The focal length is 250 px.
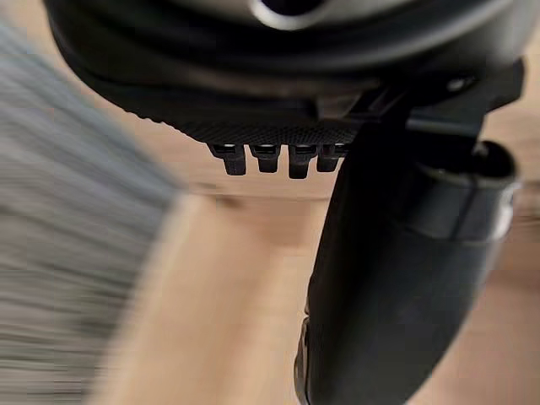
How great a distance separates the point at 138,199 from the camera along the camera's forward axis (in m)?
0.627

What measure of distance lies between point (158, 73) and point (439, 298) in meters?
0.072

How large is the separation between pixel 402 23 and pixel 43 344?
0.757 m

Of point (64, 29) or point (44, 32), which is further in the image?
point (44, 32)

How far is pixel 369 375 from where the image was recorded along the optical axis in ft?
0.213

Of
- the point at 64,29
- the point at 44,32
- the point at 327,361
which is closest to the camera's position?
the point at 64,29

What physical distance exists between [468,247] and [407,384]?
42mm

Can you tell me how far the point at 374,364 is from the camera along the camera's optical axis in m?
0.063

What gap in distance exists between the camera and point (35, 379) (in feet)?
1.644

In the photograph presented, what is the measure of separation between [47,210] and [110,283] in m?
0.204

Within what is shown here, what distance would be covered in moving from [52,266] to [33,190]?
157 millimetres

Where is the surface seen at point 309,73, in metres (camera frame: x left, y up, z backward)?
(-0.005, 0.026, -0.046)

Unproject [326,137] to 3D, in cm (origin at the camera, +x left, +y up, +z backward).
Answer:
(-1.3, 2.3, -7.4)

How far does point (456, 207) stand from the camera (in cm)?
4.4

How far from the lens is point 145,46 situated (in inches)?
1.75

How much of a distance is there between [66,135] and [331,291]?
666 millimetres

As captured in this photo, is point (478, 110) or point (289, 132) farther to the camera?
point (289, 132)

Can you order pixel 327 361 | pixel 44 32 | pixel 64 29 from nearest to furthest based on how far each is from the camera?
pixel 64 29 → pixel 327 361 → pixel 44 32

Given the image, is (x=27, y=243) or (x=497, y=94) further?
(x=27, y=243)

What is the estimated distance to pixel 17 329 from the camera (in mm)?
478

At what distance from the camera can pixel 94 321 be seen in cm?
57.4

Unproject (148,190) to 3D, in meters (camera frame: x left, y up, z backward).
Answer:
(0.337, 0.062, -0.642)

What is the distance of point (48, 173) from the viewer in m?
0.498
